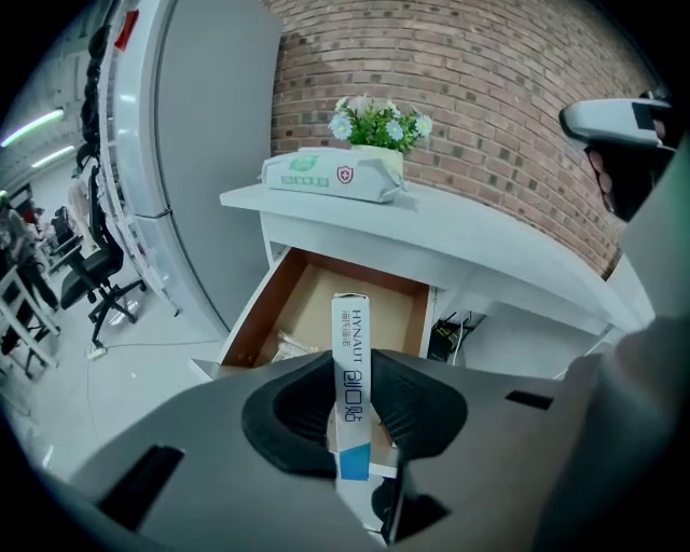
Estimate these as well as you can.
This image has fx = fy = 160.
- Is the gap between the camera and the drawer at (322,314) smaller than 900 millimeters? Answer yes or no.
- Yes.
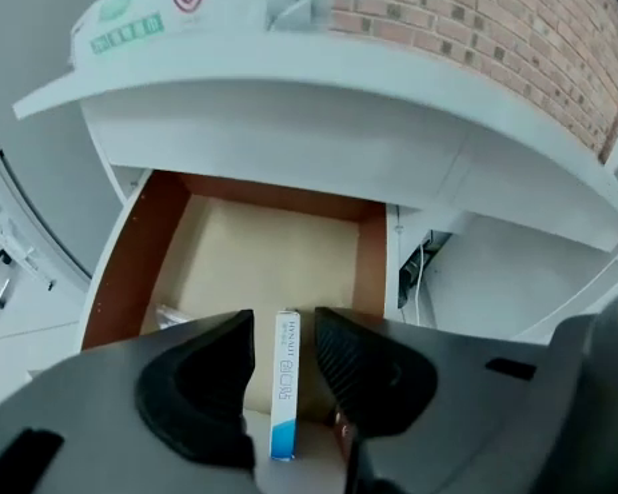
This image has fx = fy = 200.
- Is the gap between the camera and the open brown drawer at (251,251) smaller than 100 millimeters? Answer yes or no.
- No.
